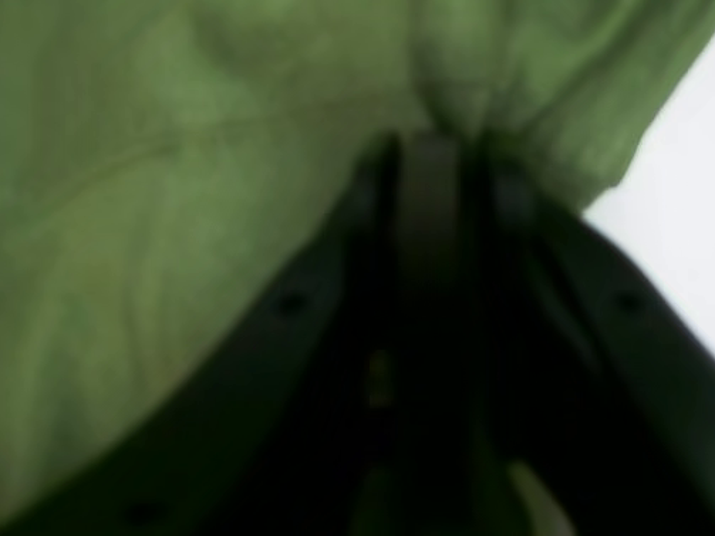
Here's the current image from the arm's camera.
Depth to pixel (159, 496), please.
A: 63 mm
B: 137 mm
A
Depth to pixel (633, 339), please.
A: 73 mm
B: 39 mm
A
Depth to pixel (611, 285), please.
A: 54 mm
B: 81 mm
B
